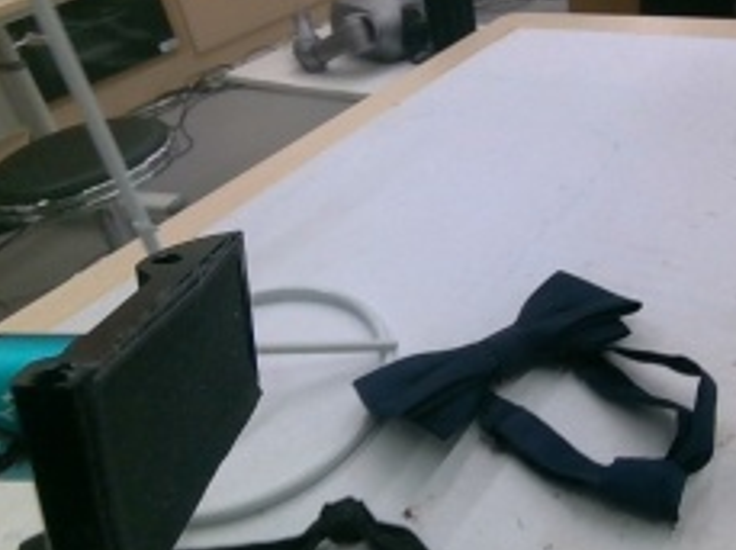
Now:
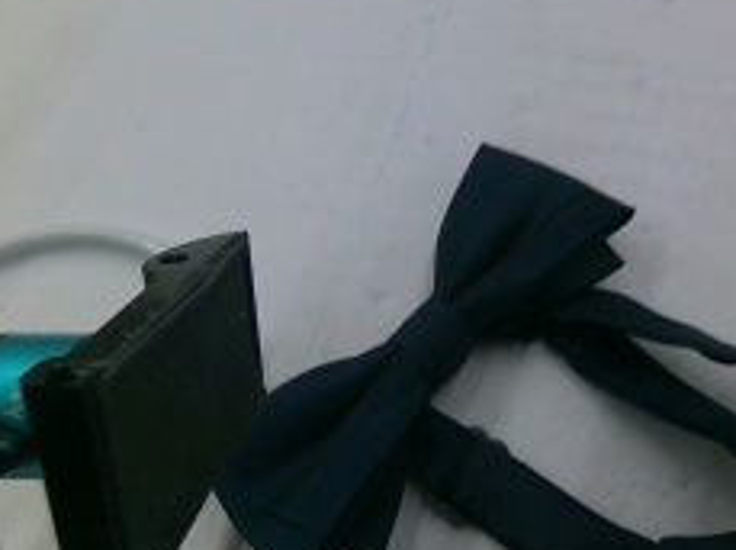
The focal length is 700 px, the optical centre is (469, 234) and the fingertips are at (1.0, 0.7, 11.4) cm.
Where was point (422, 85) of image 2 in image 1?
[532, 249]
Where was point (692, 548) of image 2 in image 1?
[632, 465]
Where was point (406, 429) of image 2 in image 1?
[471, 378]
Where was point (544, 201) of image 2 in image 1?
[589, 295]
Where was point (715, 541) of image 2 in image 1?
[647, 463]
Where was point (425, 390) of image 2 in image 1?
[491, 365]
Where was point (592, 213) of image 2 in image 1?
[614, 302]
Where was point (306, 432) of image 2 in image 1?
[417, 374]
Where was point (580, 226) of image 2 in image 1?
[605, 305]
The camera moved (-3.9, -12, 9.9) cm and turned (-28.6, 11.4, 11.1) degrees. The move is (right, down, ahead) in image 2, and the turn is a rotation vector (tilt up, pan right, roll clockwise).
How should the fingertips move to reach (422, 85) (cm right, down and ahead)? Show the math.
Match in image 1: (532, 249)
Lens distortion: small
Without the rotation = (532, 249) rotated by (28.6, -11.4, -11.1) degrees = (353, -128)
Shift in y = -128 - 85 = -213 px
Pixels from centre = -128 - 234 = -362 px
Depth = (focal length · move down - pixels from centre · move ahead) / shift = (700 · (-12) - (-362) · 9.9) / (-213) = (-8400 - (-3583.8)) / (-213) = -4816.2 / (-213) = 22.6 cm
Right of the camera = (x - centre x) · depth / focal length = (422 - 469) · 22.6 / 700 = -1.5 cm
Down from the camera = (y - centre y) · depth / focal length = (85 - 234) · 22.6 / 700 = -4.8 cm
Offset = (right, down, depth) - fingertips = (-1.5, -4.8, 22.6) - (1.0, 0.7, 11.4) = (-2.5, -5.5, 11.2) cm
If I closed now, would that point be between the fingertips? no
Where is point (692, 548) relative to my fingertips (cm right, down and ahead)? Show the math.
Match in image 1: (632, 465)
Lens distortion: small
Without the rotation = (632, 465) rotated by (28.6, -11.4, -11.1) degrees = (491, 86)
Shift in y = 86 - 548 = -462 px
Pixels from centre = 86 - 234 = -148 px
Depth = (focal length · move down - pixels from centre · move ahead) / shift = (700 · (-12) - (-148) · 9.9) / (-462) = (-8400 - (-1465.2)) / (-462) = -6934.8 / (-462) = 15.0 cm
Right of the camera = (x - centre x) · depth / focal length = (692 - 469) · 15.0 / 700 = 4.8 cm
Down from the camera = (y - centre y) · depth / focal length = (548 - 234) · 15.0 / 700 = 6.7 cm
Offset = (right, down, depth) - fingertips = (4.8, 6.7, 15.0) - (1.0, 0.7, 11.4) = (3.8, 6.0, 3.6) cm
If I closed now, would that point be between the fingertips? no
